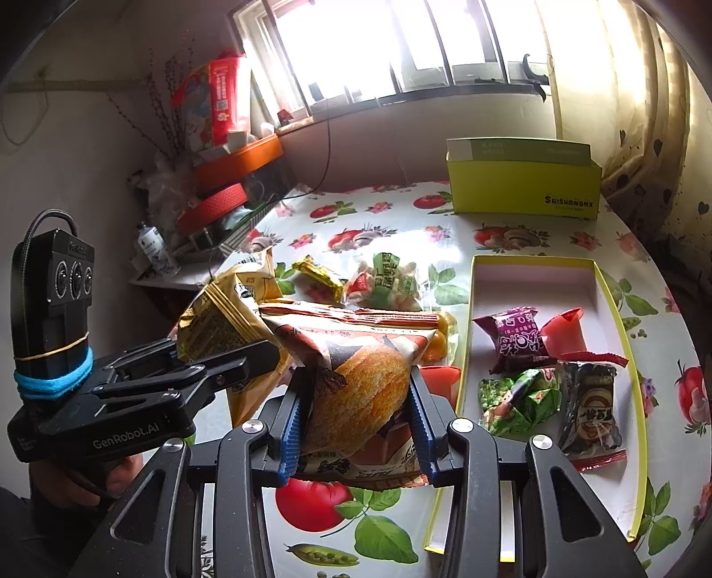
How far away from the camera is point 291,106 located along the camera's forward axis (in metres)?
0.715

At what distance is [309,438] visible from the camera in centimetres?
9.2

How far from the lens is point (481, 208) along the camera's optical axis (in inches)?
16.04

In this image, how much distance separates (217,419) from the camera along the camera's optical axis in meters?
0.255

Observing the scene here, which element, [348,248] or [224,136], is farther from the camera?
[224,136]

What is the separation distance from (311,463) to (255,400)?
7.5 centimetres

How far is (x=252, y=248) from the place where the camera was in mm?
544

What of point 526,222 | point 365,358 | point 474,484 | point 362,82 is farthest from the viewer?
point 362,82

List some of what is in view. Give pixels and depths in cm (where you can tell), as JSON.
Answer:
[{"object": "green-white packet", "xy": [392, 285], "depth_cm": 28.2}, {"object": "shallow yellow-rimmed tray", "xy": [619, 311]}, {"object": "orange-and-white snack bag", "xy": [361, 378], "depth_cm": 9.5}]

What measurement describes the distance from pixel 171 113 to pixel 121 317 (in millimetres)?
858

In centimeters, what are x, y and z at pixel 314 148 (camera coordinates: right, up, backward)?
(-12.2, 46.3, -72.5)

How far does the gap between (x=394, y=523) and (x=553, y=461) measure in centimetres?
14.7

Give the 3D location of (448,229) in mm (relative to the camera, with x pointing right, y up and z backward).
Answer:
(144, 113, -397)

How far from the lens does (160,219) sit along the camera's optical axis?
26.93 inches

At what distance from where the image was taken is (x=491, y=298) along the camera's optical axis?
10.51 inches

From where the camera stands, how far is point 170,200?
67.4cm

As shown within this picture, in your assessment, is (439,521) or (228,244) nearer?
(439,521)

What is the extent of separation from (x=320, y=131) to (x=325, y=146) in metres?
0.049
